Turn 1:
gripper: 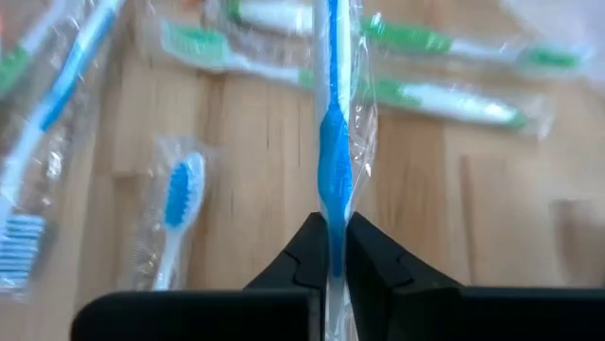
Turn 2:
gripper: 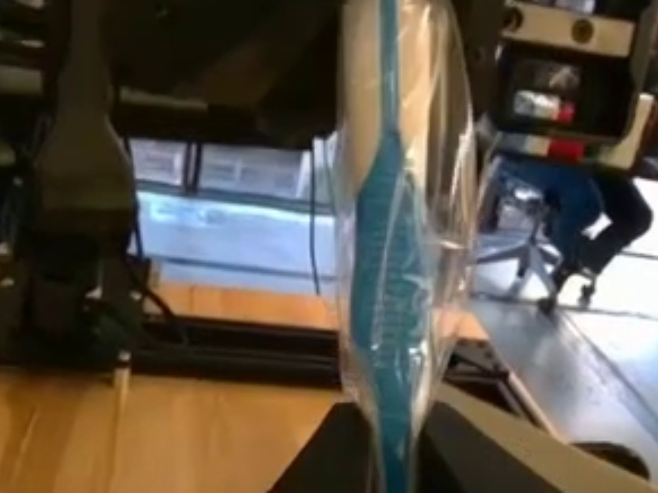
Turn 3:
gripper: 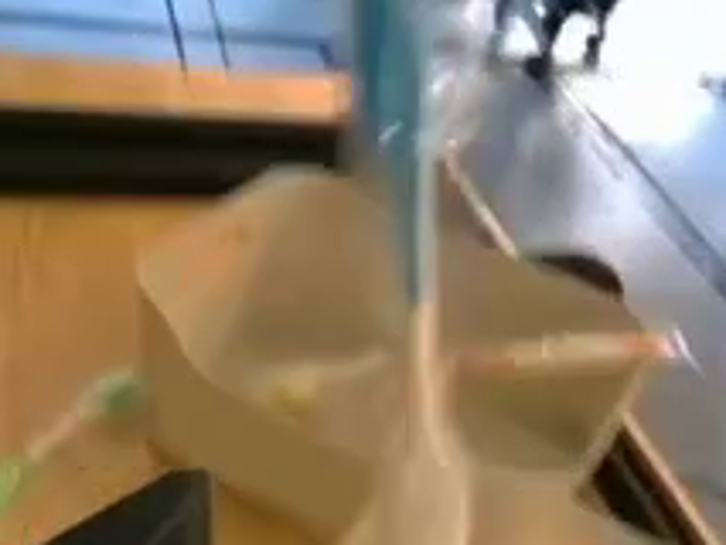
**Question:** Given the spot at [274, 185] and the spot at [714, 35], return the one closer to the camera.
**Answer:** The spot at [274, 185] is in front.

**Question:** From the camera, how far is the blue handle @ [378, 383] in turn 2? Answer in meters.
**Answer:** I'd estimate 0.094 m.

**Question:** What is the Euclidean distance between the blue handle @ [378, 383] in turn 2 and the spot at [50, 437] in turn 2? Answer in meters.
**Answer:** They're about 0.443 m apart.

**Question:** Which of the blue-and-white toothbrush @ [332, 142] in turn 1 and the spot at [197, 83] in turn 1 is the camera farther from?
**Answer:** I'd go with the spot at [197, 83] in turn 1.

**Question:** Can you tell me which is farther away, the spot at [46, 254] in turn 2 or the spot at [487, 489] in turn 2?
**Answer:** The farther one is the spot at [46, 254] in turn 2.

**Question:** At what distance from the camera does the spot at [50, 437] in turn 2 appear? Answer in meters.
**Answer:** The spot at [50, 437] in turn 2 sits about 0.478 m away.

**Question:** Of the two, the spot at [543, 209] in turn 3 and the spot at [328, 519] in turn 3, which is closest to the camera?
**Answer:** The spot at [328, 519] in turn 3 is the nearer one.

